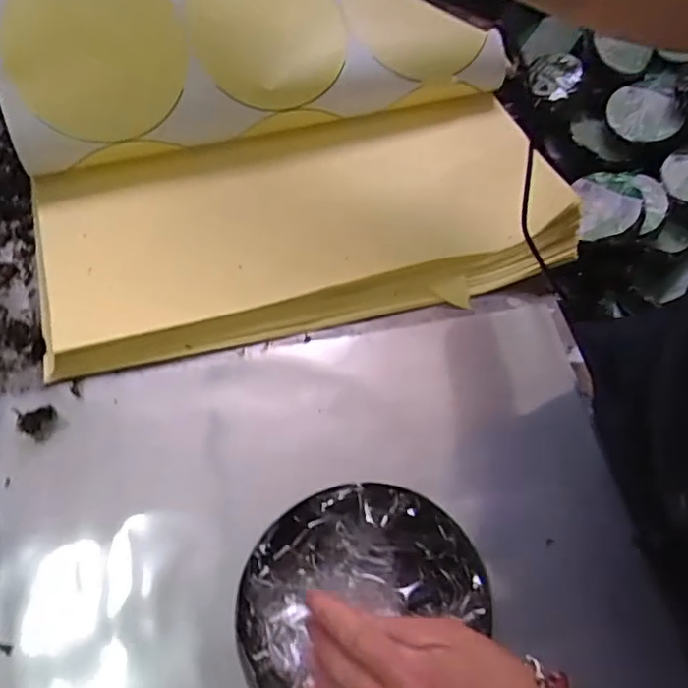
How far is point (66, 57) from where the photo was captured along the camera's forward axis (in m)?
0.566

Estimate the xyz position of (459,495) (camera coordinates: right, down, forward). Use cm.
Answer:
(9.5, 12.4, 49.0)

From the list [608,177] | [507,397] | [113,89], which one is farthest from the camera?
[608,177]

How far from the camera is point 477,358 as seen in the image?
556mm

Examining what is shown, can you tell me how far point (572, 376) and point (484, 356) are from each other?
84 millimetres

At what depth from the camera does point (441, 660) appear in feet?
1.126

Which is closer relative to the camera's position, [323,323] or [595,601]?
[595,601]

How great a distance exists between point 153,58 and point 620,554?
61.4 centimetres

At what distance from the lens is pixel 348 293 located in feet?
1.799

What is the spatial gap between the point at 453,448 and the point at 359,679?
21.7cm

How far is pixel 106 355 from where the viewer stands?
0.497 metres

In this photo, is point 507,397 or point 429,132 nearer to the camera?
point 507,397

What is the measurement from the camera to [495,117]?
0.678 meters

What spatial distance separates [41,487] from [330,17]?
0.540 m

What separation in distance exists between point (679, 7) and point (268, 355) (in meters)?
0.390

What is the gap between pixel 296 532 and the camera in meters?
0.415

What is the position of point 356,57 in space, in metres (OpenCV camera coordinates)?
(0.012, -0.287, 0.599)

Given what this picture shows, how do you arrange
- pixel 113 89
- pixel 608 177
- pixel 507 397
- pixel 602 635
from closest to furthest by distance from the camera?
pixel 602 635, pixel 507 397, pixel 113 89, pixel 608 177

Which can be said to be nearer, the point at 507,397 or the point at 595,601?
the point at 595,601

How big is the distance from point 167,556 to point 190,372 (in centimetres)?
15.1

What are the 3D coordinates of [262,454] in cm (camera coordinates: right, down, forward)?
(-6.6, 9.0, 48.9)

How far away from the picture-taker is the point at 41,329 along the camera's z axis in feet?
1.665

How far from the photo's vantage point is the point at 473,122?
673 millimetres
